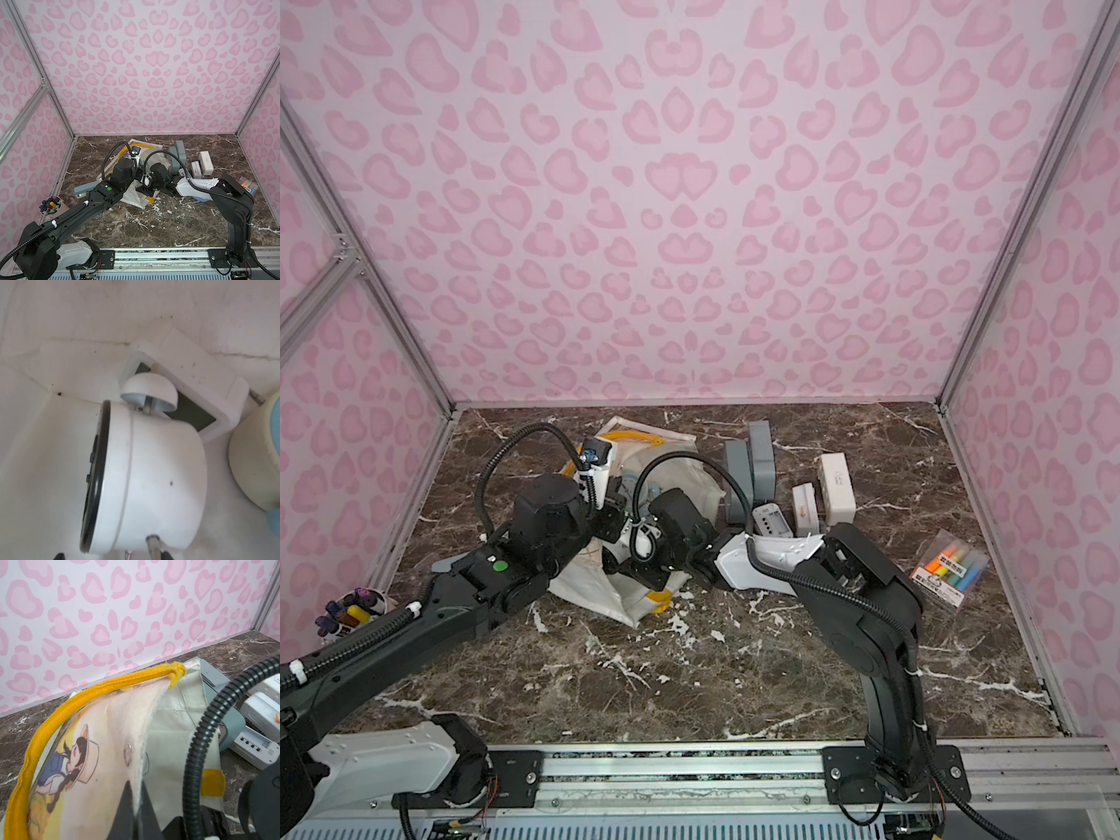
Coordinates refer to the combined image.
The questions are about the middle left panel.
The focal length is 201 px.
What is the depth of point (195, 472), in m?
0.09
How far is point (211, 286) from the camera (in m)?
0.14
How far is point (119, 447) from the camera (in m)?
0.09
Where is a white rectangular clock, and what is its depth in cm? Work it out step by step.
Location: (191, 372)
Edges: (130, 343), (237, 424)
Span in the image = √((237 - 130)² + (424 - 343)²) = 134 px
Physical span ≈ 7.8 cm
Depth = focal length × physical span / span in the image = 201 × 7.8 / 134 = 11.7 cm
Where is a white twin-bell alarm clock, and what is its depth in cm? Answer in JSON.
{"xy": [155, 481], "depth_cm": 8.8}
